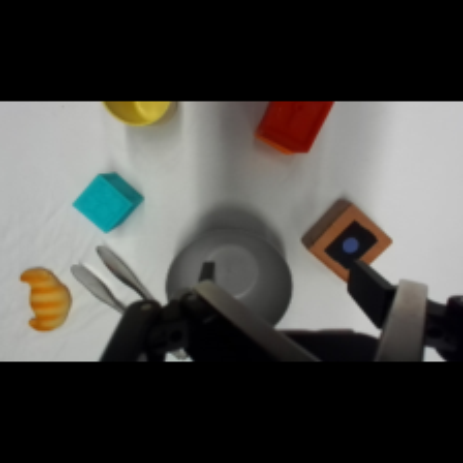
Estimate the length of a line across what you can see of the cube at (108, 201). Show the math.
Real span ≈ 5.7 cm
Opposite edges: (89, 184), (124, 215)
Span in pixels = √((124 − 89)² + (215 − 184)²) = 47 px
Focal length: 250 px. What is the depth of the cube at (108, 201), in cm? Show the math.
Depth = focal length × real span / span in pixels = 250 × 5.7 / 47 = 30.3 cm
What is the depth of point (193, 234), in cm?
38.8
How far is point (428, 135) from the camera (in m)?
0.357
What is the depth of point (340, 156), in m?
0.362
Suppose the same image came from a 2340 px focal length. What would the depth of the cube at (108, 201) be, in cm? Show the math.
Depth = focal length × real span / span in pixels = 2340 × 5.7 / 47 = 283.8 cm
